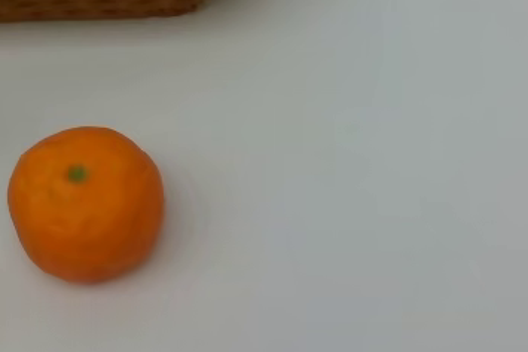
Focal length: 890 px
[INFO] the orange seen at (88,202) horizontal side vs hand: left
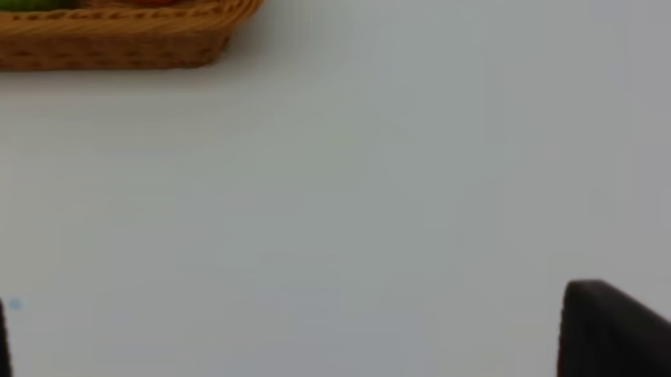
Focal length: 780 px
[INFO] the tan basket seen at (53,35) horizontal side vs hand: left
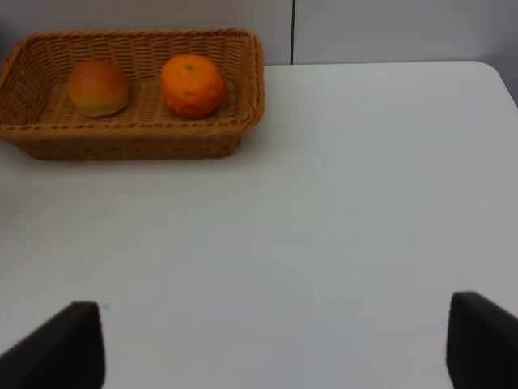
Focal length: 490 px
[INFO] the tan basket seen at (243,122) horizontal side vs hand: left
